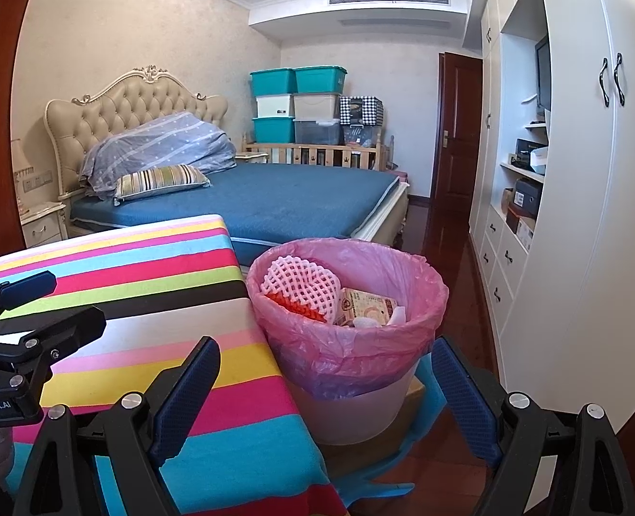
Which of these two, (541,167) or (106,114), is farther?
(106,114)

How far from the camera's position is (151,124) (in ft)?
5.947

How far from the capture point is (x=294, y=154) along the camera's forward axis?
3449 millimetres

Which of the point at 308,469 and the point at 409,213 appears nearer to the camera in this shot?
the point at 308,469

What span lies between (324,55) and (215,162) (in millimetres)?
2742

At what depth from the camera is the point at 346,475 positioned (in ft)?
1.487

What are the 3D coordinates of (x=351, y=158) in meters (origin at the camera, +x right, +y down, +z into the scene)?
(0.385, -1.131, 3.228)

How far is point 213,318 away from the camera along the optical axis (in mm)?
305

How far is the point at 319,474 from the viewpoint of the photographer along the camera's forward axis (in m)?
0.170

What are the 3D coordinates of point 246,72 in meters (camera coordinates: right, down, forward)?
(-0.935, -2.406, 3.231)

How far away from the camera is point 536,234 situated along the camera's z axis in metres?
0.863

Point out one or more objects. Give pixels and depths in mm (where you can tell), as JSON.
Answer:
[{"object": "pink liner", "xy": [348, 354], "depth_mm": 234}, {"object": "small printed carton", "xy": [367, 308], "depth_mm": 393}, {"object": "pink foam fruit net", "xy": [302, 282]}, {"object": "brown door", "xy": [458, 133], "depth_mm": 3194}, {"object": "blue cover", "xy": [276, 200], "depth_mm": 1282}]

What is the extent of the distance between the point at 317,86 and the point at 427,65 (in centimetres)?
157.4

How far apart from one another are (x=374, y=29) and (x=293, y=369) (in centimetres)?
436.6

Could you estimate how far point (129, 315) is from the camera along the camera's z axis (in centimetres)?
29.5

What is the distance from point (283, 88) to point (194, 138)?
173.5 centimetres

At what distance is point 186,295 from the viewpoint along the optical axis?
34.2 cm

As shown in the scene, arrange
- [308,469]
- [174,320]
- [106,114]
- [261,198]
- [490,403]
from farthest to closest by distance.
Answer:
1. [106,114]
2. [261,198]
3. [174,320]
4. [308,469]
5. [490,403]
